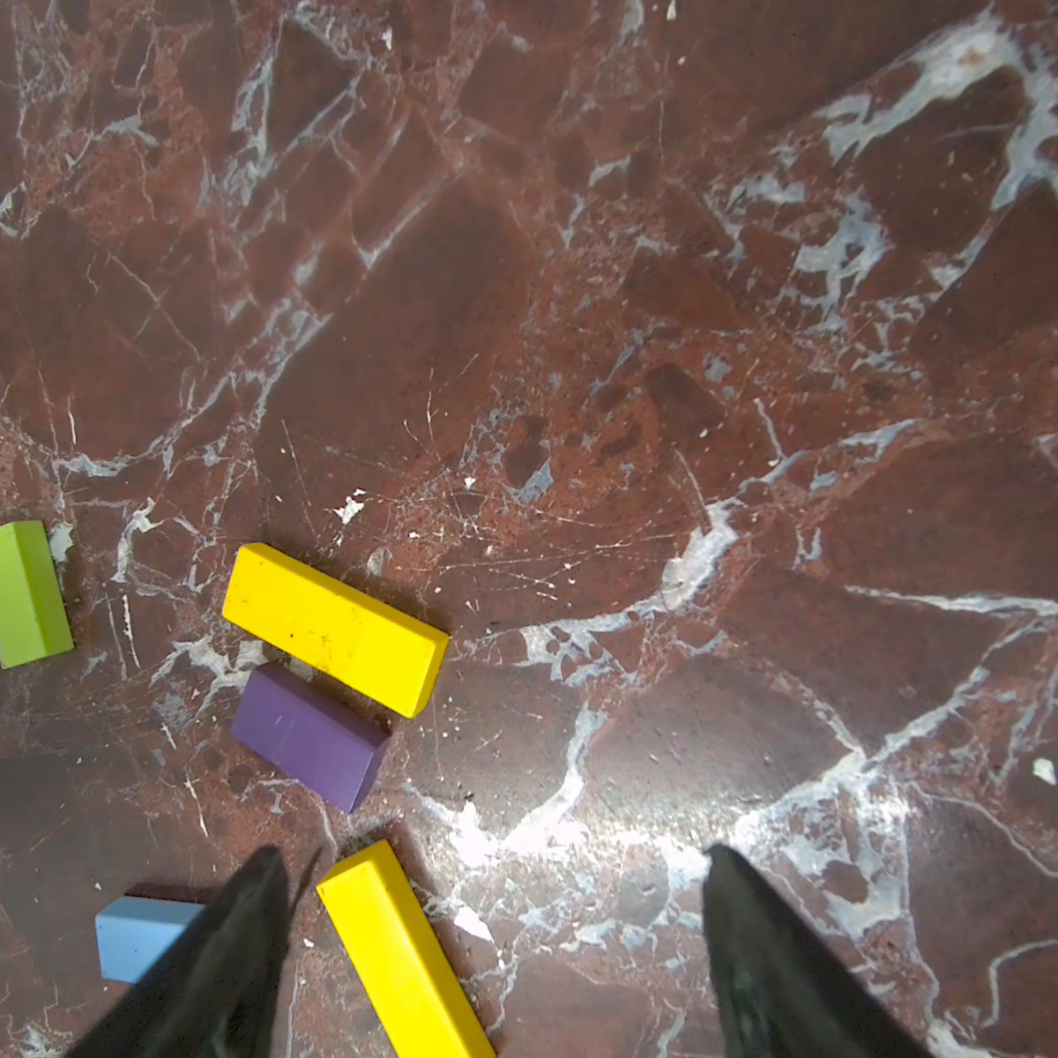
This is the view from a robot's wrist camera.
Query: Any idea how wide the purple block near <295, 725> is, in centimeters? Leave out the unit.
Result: 3.4
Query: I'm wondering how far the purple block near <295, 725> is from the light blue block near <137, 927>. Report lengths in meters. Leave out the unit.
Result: 0.128
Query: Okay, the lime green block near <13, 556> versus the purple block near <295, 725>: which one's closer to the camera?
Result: purple block
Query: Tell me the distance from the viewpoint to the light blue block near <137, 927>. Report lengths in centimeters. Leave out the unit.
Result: 26.7
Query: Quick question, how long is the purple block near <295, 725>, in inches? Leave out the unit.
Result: 2.5
